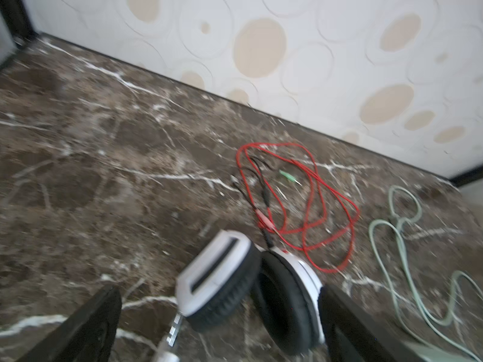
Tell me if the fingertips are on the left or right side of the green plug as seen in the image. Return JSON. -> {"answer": "left"}
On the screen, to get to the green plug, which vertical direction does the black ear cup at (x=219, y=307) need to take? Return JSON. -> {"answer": "up"}
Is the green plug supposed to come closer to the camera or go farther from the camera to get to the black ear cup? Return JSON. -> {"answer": "closer"}
